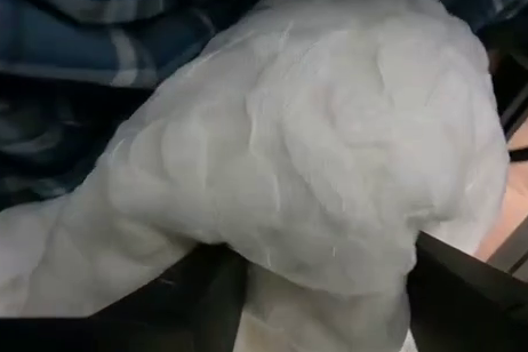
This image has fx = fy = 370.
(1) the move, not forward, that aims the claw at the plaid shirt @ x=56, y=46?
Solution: left 6.0 cm and up 5.5 cm
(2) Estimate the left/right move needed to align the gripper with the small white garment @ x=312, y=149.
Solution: left 0.6 cm
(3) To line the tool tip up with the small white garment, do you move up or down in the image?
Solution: up
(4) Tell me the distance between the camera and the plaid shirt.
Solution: ~7.7 cm
